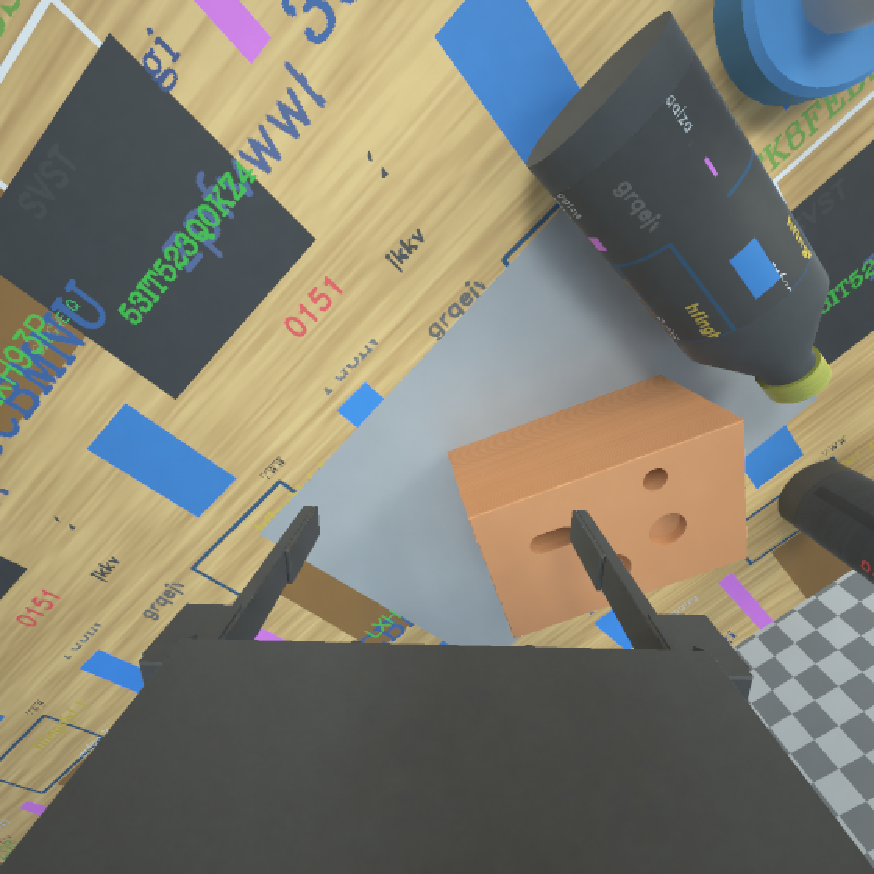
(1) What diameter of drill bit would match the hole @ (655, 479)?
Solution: approximately 0.013 metres
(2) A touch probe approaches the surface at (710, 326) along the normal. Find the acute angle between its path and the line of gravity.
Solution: approximately 49°
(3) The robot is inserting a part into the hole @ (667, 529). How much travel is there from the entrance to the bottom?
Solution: approximately 0.006 metres
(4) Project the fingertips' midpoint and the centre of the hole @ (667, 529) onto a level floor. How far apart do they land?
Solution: approximately 0.126 metres
